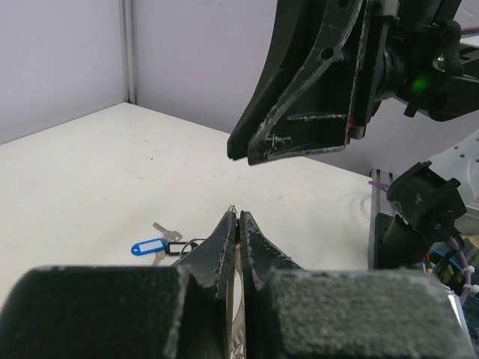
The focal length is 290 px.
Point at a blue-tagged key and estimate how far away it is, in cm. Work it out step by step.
Location: (157, 244)
Endpoints: (131, 251), (168, 242)
Apparent size = sqrt((168 - 131)^2 + (251 - 242)^2) = 38 px
True size ≈ 5.0 cm
Distance = focal length * true size / apparent size = 290 * 5.0 / 38 = 38.2 cm
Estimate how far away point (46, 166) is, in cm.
52.8
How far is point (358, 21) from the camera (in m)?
0.180
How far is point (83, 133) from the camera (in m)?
0.651
